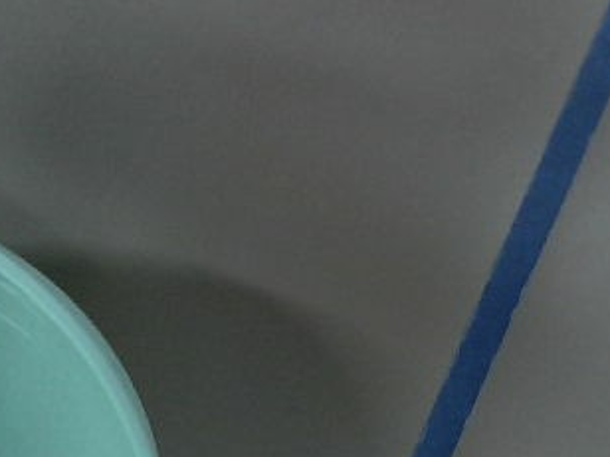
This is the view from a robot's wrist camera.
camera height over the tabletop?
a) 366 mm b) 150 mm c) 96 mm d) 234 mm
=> d)
